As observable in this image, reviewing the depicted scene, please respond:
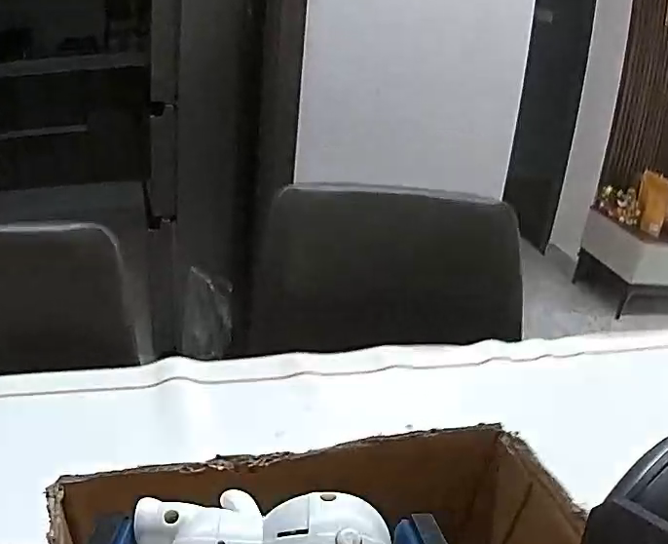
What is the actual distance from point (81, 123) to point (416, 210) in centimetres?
266.2

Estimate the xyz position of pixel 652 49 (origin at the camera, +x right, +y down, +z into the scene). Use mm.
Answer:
(1508, -1101, 2413)

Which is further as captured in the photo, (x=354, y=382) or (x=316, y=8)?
(x=316, y=8)

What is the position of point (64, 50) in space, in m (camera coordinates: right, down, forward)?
(-1.417, -1.275, 2.903)

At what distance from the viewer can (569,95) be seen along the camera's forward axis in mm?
2905

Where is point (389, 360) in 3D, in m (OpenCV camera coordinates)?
(0.059, 0.092, 0.626)

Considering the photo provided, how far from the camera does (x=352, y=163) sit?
1.442 meters

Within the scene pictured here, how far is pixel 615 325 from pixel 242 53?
195.1 centimetres

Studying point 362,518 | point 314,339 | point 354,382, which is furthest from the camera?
point 314,339

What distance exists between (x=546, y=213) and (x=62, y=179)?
2631 mm

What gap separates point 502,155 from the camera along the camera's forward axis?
61.68 inches

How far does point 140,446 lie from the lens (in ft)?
1.520

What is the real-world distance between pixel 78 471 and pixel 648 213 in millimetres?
2636

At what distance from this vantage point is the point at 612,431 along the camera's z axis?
56.1cm

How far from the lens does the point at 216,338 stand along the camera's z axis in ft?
5.738

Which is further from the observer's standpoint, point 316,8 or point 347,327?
point 316,8

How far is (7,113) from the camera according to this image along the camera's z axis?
2.768 m

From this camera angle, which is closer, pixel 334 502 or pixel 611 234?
pixel 334 502

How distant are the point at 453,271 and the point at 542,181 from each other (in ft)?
8.499

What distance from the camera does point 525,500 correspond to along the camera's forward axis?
0.937 feet

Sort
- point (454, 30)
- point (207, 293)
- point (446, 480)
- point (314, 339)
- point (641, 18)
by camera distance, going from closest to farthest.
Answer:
point (446, 480)
point (314, 339)
point (454, 30)
point (207, 293)
point (641, 18)

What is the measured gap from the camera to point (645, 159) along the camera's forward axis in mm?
2682

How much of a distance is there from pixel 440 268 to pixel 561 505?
57.3 cm
